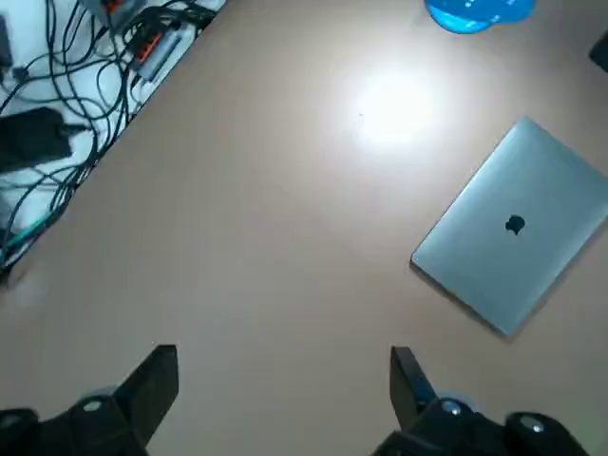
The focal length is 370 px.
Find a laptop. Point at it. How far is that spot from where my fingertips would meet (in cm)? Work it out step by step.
Where the fingertips would meet: at (286, 352), depth ~ 15.6 cm
Laptop: at (528, 209), depth ~ 59.8 cm
Forward = object depth - fingertip depth = 59.8 - 15.6 = 44.2 cm
Right of the fingertips ~ 37.2 cm
Down from the fingertips ~ -8.9 cm
Straight-line distance = sqrt(forward**2 + right**2 + down**2) = sqrt(44.2**2 + 37.2**2 + (-8.9)**2) = 58.5 cm
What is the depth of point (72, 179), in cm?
62.8
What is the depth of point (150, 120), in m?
0.624
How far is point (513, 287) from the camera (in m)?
0.601
